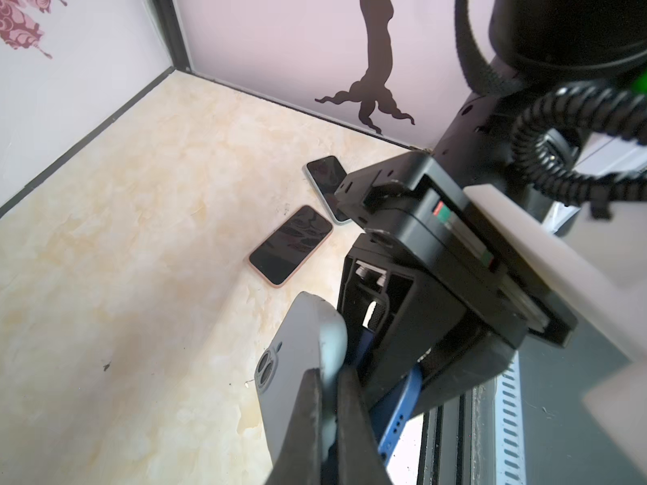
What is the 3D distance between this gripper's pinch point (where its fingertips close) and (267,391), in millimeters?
49

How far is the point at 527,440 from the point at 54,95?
0.916 m

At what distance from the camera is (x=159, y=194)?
48.5 centimetres

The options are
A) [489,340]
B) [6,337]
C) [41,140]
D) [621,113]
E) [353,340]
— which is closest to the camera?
[621,113]

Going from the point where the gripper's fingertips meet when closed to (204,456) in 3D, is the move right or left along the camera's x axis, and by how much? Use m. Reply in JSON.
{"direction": "left", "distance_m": 0.137}

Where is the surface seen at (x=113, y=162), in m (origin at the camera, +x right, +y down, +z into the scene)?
(-0.396, -0.141, 0.505)

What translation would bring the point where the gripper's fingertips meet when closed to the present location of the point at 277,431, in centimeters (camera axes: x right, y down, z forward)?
(-1.8, 2.3, 1.4)

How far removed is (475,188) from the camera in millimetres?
92

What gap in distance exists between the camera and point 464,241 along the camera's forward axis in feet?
0.302

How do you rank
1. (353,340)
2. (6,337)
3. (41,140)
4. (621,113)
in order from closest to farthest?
(621,113), (353,340), (6,337), (41,140)

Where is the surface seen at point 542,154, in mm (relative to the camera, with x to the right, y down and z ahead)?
(78, -29, 95)

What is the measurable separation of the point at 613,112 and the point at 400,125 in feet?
2.151

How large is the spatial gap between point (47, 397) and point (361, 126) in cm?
72.4

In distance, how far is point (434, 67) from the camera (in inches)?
21.18

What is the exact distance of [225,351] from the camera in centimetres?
37.7

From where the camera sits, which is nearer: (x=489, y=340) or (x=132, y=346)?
(x=489, y=340)

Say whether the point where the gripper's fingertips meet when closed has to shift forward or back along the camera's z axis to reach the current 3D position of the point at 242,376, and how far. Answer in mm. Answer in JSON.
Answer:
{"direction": "forward", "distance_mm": 269}

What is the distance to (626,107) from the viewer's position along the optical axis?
6.2 centimetres

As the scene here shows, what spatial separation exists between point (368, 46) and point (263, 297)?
51.2cm

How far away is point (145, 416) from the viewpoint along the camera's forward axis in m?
0.334

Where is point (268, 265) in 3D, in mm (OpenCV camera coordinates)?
(-88, 34, 435)

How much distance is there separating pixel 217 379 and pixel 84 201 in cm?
37.0

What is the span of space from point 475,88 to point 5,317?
0.573 meters

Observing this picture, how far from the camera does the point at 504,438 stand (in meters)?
0.365

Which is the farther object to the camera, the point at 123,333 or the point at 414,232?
the point at 123,333

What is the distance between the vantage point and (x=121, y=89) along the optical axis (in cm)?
59.5

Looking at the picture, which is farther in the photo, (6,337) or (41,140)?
(41,140)
